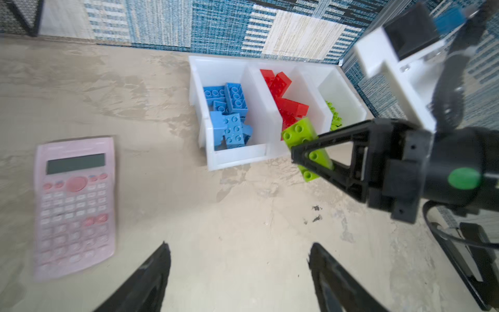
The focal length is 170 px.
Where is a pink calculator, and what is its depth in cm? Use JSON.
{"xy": [75, 230], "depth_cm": 20.5}
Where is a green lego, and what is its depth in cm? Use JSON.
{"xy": [300, 133], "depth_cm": 19.9}
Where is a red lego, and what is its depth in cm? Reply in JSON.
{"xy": [267, 74], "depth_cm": 36.0}
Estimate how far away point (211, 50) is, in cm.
46.9
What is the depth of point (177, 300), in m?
0.213
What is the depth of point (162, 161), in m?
0.284
